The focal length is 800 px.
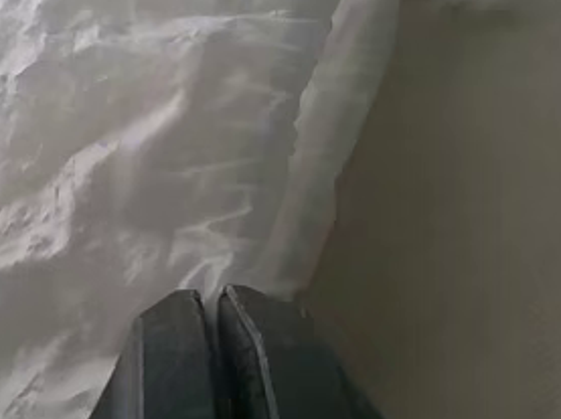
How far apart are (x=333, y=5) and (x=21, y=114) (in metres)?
0.051

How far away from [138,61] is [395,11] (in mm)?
44

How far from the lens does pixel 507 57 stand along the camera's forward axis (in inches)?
6.03

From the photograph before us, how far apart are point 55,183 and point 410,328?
0.178ft

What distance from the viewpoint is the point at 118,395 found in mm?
72

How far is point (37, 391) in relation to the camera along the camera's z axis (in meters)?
0.099

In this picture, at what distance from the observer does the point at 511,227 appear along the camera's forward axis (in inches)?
5.02

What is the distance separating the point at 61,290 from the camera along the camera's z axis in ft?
0.342

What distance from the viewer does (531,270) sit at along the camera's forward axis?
0.402 ft

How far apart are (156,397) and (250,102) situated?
5.9 cm

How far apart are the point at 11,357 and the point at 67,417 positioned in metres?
0.013

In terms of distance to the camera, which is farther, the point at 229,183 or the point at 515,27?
the point at 515,27

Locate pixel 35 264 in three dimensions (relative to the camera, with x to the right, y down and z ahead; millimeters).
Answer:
(-33, 7, 105)

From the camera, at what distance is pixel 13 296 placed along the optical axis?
0.342 ft

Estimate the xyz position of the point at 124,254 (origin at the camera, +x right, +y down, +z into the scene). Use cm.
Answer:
(-2.1, 0.6, 10.5)

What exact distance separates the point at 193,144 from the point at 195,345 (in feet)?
0.138

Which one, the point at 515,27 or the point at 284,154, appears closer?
the point at 284,154

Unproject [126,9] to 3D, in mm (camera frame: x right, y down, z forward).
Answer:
(-25, -32, 130)

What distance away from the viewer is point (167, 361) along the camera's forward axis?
0.073 meters

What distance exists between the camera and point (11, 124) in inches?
4.72
